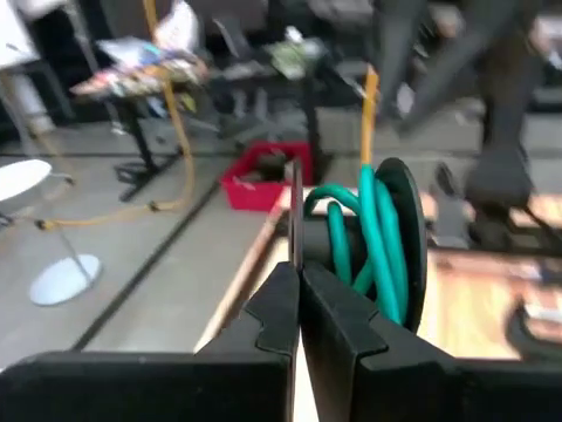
Input: Pick the farther one: the surface at (218, 141) or the surface at (111, 210).
[a] the surface at (111, 210)
[b] the surface at (218, 141)
Output: [b]
Input: If you stretched a string from the surface at (218, 141) straight to the surface at (472, 72), how long would it be?
[a] 3.32 meters
[b] 1.96 meters
Output: [a]
Input: Compute the depth of the surface at (39, 39) in camera coordinates.
[a] 3.87 meters
[b] 2.01 meters
Output: [a]
Input: Estimate how far from the lens the surface at (109, 101) is.
[a] 2.26 meters
[b] 3.61 meters
Output: [a]
Input: Quick one: the surface at (472, 72) nearer the lens than the surface at (193, 251)?
[a] Yes
[b] No
Output: [a]
Input: Find out if the surface at (158, 270) is farther than 3 meters from the camera
[a] Yes
[b] No
Output: [b]
